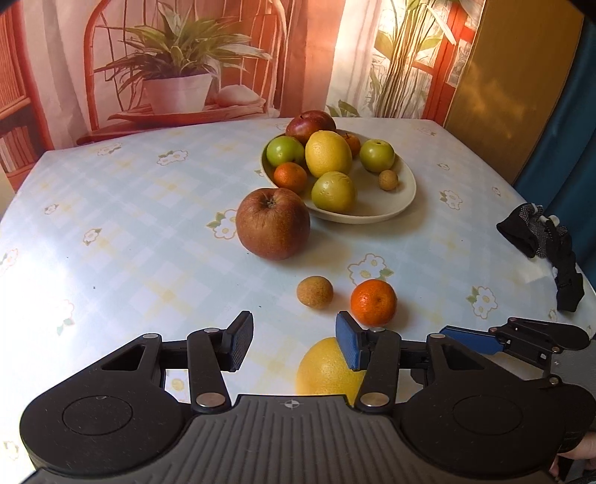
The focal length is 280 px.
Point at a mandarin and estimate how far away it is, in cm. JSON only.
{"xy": [374, 301], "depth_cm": 20.4}
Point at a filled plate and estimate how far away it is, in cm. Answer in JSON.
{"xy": [404, 203], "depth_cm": 30.4}
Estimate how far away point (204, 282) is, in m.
0.234
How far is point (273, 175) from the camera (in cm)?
29.8
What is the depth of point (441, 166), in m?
0.411
